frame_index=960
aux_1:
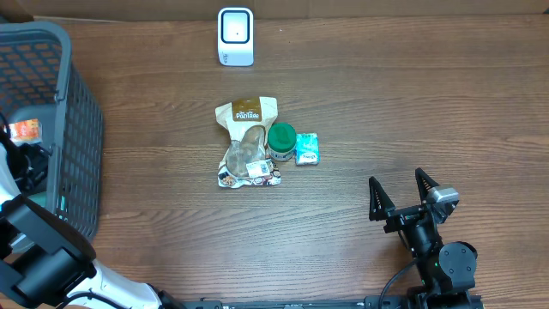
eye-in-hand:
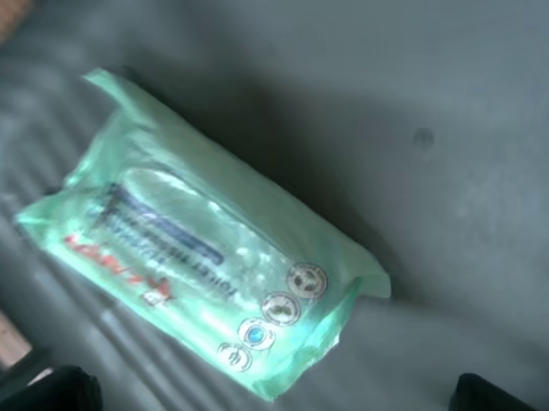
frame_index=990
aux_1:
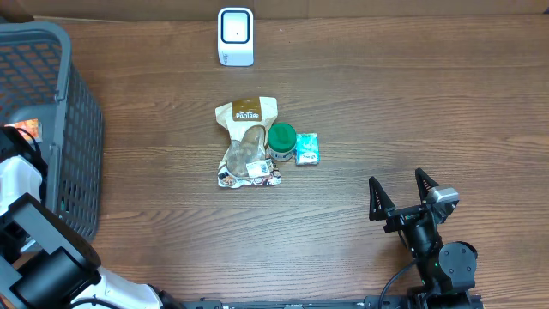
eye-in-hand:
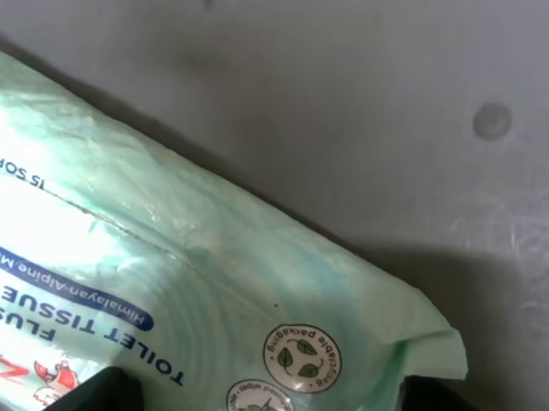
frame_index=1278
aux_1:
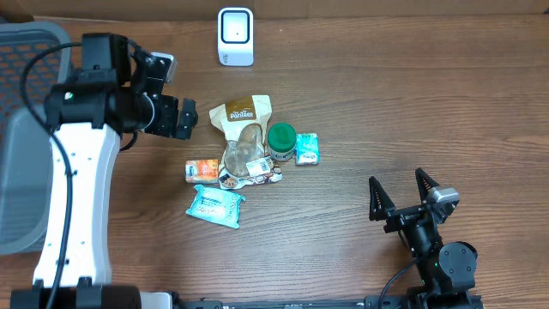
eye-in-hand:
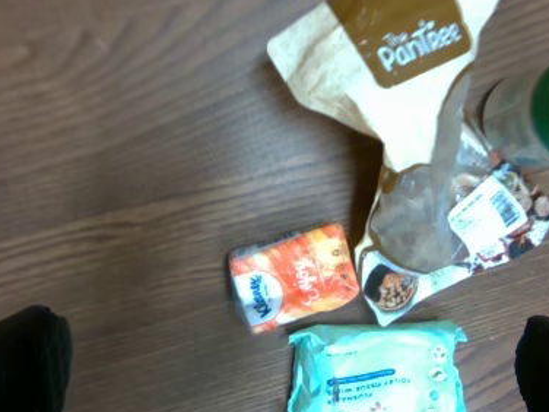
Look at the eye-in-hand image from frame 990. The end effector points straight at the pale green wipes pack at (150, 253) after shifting 2 centimeters to the left and 3 centimeters up.
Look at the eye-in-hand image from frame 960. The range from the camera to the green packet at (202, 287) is 16 centimeters.
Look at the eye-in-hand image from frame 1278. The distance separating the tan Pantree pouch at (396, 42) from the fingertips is 20 centimeters.
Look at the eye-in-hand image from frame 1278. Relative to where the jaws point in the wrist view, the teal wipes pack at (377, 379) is 19 centimeters down.
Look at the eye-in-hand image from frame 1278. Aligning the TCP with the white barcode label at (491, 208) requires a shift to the right.
